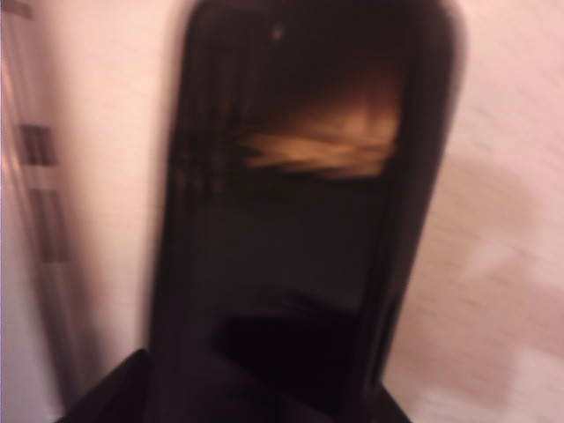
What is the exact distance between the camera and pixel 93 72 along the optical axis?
126mm

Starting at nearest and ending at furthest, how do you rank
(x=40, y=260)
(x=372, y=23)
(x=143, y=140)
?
(x=372, y=23) < (x=143, y=140) < (x=40, y=260)

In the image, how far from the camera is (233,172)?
0.354ft

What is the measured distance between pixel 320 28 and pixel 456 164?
0.045 metres

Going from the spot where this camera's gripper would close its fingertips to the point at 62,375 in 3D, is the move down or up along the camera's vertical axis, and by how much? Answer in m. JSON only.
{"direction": "down", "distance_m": 0.025}

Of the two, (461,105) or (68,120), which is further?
(68,120)

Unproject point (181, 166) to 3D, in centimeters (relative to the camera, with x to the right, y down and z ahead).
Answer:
(-3.0, -1.3, 11.5)

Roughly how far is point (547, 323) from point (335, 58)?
0.253 ft

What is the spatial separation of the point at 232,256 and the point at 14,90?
0.090m

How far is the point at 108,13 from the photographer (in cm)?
12.3

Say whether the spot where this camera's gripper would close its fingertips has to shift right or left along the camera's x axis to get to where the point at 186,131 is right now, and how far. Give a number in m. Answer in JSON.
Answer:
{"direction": "left", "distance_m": 0.019}

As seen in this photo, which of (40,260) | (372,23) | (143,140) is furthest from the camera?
(40,260)

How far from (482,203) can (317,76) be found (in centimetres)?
4.8

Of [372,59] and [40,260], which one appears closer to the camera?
[372,59]

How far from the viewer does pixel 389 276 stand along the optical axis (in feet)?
0.338

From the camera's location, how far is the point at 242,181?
0.107 metres

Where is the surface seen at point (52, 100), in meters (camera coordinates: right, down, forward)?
(-0.076, -0.036, 0.131)

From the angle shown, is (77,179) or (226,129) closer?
(226,129)

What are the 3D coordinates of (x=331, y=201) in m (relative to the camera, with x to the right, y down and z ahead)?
(0.011, -0.002, 0.101)

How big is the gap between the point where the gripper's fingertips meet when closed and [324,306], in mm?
24

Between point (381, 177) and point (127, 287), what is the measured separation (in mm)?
98

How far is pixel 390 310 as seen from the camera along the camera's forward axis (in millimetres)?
107

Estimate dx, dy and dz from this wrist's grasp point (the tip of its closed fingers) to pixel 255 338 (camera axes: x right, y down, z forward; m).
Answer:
(0.000, -0.001, 0.018)

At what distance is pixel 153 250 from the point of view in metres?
0.133

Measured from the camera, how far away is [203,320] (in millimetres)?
119

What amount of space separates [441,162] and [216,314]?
7.4 centimetres

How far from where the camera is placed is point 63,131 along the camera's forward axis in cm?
13.3
